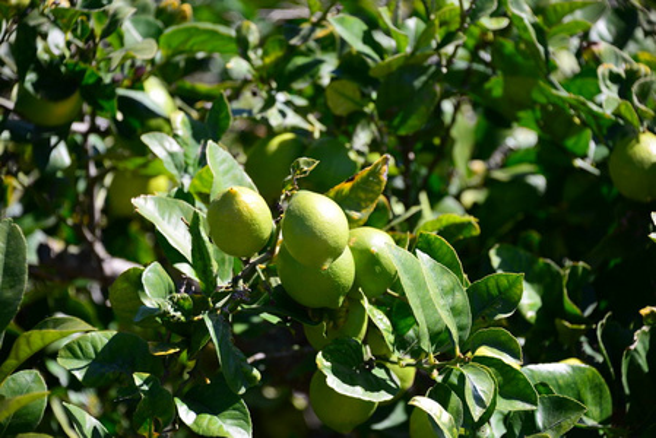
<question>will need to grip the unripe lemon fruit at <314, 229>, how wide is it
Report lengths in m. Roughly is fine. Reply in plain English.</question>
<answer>Approximately 0.05 m.</answer>
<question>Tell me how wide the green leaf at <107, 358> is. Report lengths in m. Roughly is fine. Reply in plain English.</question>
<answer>Just about 0.04 m.</answer>
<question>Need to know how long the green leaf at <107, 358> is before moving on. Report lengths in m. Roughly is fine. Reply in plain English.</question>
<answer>About 0.08 m, I think.</answer>
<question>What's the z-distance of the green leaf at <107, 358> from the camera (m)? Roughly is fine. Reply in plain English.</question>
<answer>Somewhere near 0.87 m.</answer>
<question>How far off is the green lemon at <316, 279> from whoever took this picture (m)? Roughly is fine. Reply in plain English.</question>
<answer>About 0.83 m.</answer>
